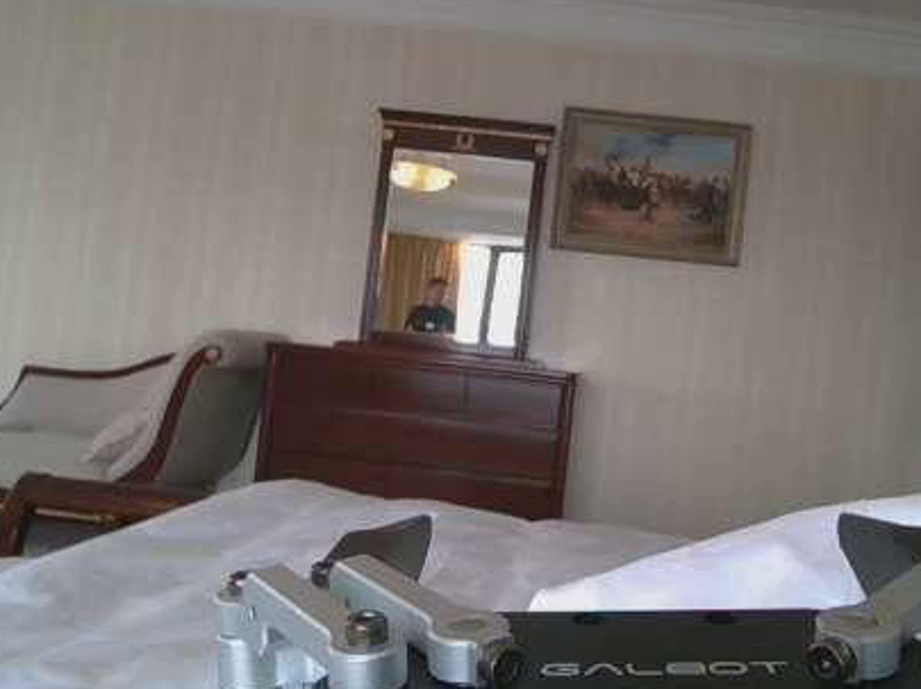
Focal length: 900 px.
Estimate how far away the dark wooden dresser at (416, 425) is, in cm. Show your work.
Actual size ≈ 111.4 cm
Opposite edges: (264, 405), (566, 445)
Size in the image = √((566 − 264)² + (445 − 405)²) = 305 px
Distance = focal length × actual size ÷ size in the image = 900 × 111.4 ÷ 305 = 328.7 cm
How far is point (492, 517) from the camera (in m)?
1.778
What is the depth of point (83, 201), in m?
3.749
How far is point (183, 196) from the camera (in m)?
3.751
